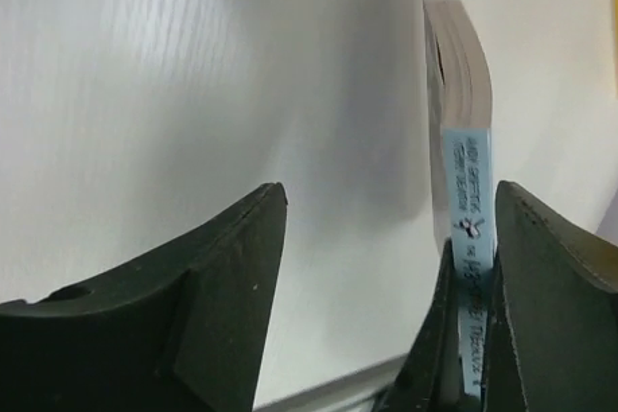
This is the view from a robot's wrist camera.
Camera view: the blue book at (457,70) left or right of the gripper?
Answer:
The blue book at (457,70)? right.
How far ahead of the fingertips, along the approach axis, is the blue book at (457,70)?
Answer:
Approximately 74 mm.
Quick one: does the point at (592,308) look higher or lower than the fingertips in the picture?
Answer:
In the picture, the point at (592,308) appears lower than the fingertips.
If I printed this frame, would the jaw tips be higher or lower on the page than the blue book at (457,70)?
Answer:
The jaw tips are lower in the frame.
